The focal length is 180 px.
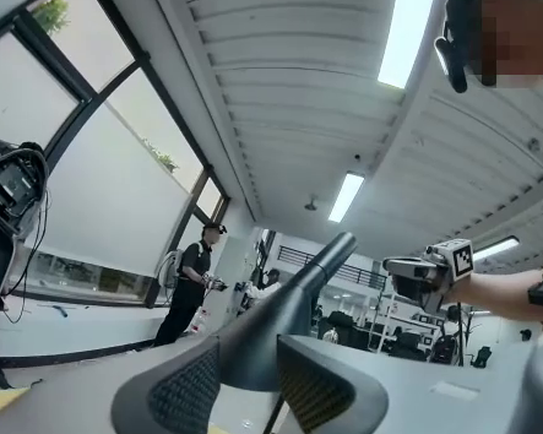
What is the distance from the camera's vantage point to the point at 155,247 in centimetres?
194.0

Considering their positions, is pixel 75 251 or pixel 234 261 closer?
pixel 75 251

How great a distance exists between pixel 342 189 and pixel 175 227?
2168 mm

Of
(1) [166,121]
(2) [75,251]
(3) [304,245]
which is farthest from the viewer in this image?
(3) [304,245]

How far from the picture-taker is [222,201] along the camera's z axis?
3.48 metres

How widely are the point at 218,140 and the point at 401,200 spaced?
2647mm

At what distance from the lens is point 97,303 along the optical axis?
1.16 metres

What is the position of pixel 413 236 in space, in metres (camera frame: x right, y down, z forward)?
(2.684, 0.270, 3.113)

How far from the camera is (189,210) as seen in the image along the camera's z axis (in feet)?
7.90

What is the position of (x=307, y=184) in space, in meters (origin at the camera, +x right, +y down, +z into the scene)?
(0.570, -0.524, 2.999)

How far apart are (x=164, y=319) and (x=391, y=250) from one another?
15.165ft

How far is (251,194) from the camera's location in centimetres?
365.0

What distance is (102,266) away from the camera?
4.178 ft

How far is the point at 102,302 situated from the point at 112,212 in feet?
2.92

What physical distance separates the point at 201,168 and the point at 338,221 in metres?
2.26

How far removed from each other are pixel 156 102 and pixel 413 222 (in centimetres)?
390.7

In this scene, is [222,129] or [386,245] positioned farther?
[386,245]

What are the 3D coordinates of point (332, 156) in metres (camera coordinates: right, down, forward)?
(0.771, -0.768, 2.307)

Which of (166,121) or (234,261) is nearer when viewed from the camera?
(166,121)

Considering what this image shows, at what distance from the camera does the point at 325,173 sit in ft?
8.63

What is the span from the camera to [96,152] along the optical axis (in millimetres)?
1079

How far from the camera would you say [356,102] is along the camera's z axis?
1.60m

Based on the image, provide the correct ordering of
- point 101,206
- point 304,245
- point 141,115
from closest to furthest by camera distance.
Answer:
point 101,206 → point 141,115 → point 304,245
